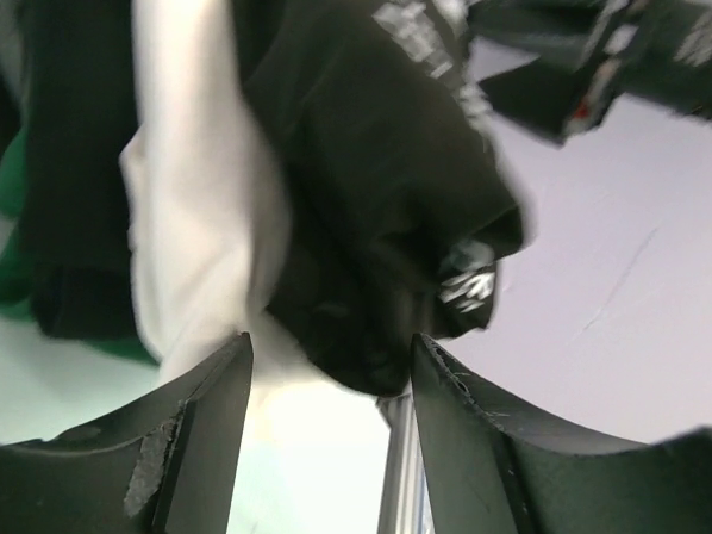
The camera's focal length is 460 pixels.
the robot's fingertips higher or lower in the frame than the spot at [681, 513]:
Higher.
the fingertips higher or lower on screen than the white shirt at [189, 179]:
Lower.
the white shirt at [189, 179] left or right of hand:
Left.
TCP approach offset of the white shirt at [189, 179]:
31mm.
